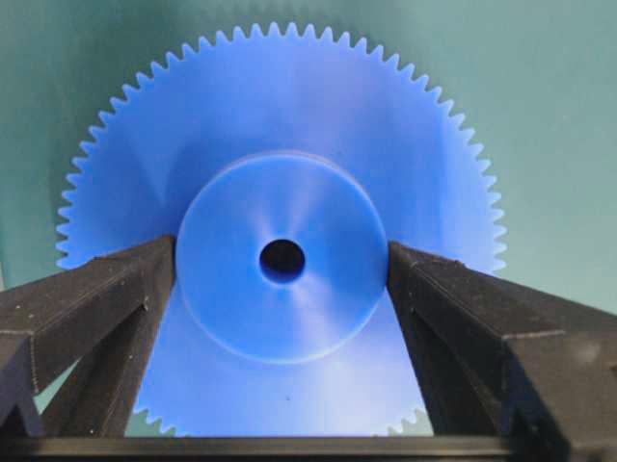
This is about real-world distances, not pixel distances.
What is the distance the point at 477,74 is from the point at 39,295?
136 mm

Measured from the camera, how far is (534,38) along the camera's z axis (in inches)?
7.14

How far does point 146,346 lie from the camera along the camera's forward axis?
143mm

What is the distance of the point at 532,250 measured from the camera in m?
0.190

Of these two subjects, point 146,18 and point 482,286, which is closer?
point 482,286

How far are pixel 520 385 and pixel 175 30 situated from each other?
0.137 metres

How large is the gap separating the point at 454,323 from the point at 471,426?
0.078ft

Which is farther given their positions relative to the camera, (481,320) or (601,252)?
(601,252)

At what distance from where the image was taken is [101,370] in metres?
0.131

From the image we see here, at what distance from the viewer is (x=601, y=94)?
0.184 metres

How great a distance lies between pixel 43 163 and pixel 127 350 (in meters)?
0.076

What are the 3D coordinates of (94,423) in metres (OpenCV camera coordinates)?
(-0.040, 0.039, 0.122)

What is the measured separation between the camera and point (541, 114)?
0.184 m

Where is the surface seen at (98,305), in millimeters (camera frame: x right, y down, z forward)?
(-36, 14, 112)

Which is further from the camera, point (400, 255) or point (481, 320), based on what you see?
point (400, 255)

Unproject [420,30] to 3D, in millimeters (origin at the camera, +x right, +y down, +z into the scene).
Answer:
(36, -58, 180)

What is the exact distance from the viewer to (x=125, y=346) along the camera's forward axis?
0.135m

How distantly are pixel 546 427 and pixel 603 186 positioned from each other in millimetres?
126

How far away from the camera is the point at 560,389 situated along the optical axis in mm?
88

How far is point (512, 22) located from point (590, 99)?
0.110 feet

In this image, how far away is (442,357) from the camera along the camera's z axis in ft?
0.445
